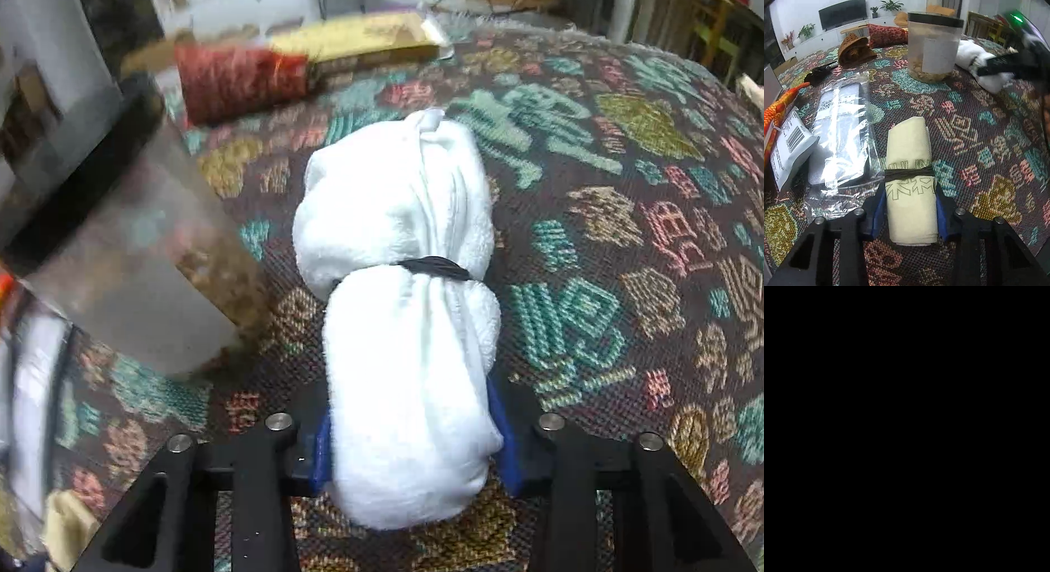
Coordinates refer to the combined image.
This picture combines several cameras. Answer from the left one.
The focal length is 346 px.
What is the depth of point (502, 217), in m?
0.177
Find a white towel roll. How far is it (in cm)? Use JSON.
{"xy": [410, 344], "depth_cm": 8.7}
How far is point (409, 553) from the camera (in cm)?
9.6
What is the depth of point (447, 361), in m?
0.086
